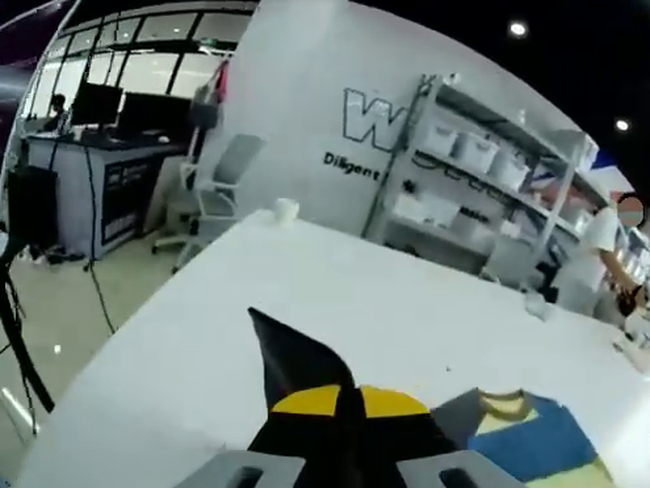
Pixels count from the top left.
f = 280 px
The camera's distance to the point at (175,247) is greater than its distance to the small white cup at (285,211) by 122 centimeters.
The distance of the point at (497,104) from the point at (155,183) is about 315 centimeters.
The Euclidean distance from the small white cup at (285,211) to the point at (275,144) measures 179 centimeters.
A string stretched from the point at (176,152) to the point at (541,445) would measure 247 centimeters.
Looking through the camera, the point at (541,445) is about 24 centimeters away.
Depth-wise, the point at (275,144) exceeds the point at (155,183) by 51 centimeters.
